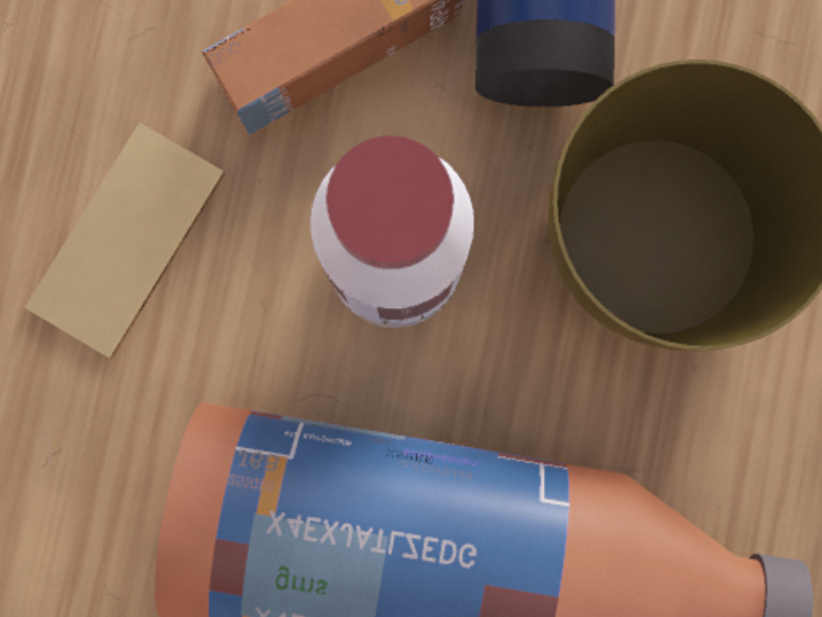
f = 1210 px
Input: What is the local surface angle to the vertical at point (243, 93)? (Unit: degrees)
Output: Approximately 90 deg
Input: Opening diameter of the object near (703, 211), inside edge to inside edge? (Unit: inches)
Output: Approximately 3.1 inches
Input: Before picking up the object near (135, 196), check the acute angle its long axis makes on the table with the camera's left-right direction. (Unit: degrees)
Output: Approximately 60 deg
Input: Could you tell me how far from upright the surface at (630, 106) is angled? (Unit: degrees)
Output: Approximately 7 deg
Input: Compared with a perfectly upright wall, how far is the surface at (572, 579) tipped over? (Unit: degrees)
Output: Approximately 87 deg
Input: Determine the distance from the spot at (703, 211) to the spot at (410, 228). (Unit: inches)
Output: Approximately 5.8 inches
